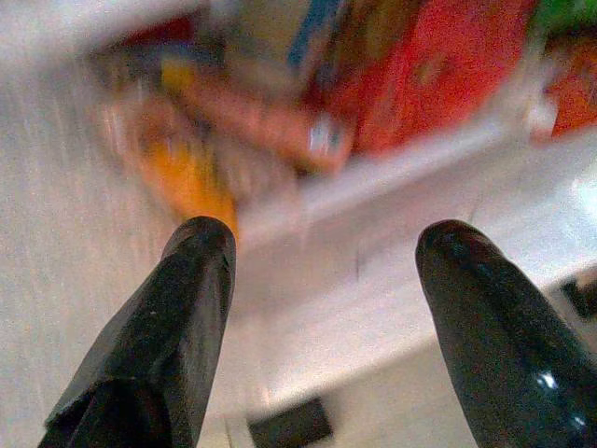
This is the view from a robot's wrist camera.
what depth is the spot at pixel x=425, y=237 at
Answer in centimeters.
9.8 cm.

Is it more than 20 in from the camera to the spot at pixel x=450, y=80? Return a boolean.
False

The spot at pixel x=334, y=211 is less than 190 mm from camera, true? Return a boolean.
False

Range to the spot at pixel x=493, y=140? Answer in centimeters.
32.9 cm.

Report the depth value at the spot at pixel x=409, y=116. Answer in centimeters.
31.0 cm.

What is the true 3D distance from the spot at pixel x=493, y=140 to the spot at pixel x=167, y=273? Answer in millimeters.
332 mm.

